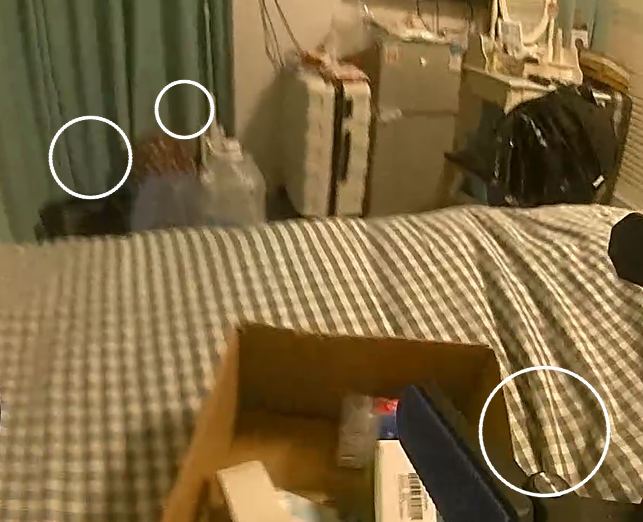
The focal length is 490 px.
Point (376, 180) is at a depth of 199 centimeters.
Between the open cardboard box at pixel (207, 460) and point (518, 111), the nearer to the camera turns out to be the open cardboard box at pixel (207, 460).
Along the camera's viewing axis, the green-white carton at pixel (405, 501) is 29 centimeters out.
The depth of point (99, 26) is 177 centimeters.
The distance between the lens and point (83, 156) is 200 centimeters.
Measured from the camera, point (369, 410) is 36 centimeters away.
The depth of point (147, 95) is 202 centimeters.
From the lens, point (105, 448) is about 36 centimeters away.
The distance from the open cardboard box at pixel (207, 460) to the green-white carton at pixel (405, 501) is 14 centimeters.
